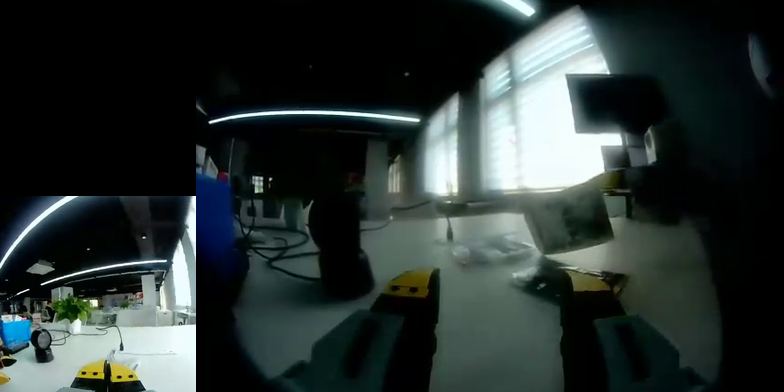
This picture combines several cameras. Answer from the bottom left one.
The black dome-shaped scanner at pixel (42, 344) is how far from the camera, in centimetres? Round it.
37 cm
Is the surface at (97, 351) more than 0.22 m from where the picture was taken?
Yes
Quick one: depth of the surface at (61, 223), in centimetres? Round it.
203 cm
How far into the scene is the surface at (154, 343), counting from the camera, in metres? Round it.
0.49 m
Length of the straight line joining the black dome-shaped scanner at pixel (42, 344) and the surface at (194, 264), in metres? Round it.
2.52 m
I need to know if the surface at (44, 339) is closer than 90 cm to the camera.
Yes
